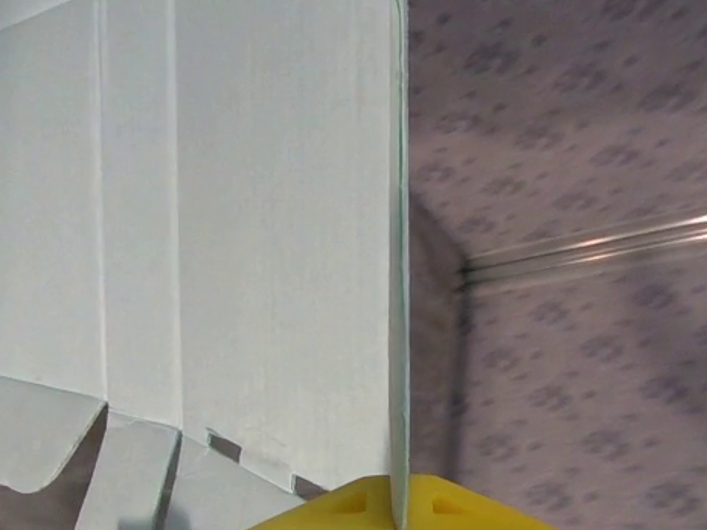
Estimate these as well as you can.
Say the depth of the surface at (451, 114). Answer in centimetres. Reply in plain English. -> 62.4 centimeters or so.
Say the depth of the surface at (687, 148). Answer in centimetres. Reply in plain English. -> It's about 60.7 centimeters away.
Depth reading at the surface at (695, 113)? Answer in centimetres. Reply in plain English. -> Roughly 56.8 centimeters from the viewpoint.
